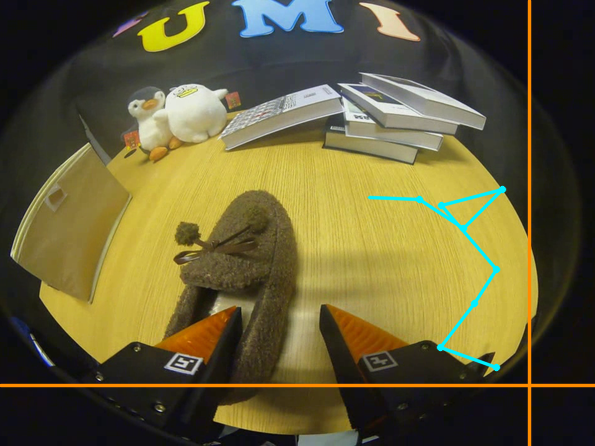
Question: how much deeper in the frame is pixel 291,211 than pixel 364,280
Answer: Approximately 6.5 centimetres

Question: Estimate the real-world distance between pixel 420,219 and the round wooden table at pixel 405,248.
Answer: Approximately 5.3 centimetres

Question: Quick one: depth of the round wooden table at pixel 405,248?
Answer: Approximately 20.1 centimetres

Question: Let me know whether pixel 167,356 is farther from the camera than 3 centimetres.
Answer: Yes

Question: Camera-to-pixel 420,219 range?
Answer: Approximately 21.9 centimetres

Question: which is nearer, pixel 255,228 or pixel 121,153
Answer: Pixel 255,228

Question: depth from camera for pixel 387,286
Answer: Approximately 18.0 centimetres

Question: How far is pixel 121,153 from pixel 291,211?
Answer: Approximately 88.9 centimetres

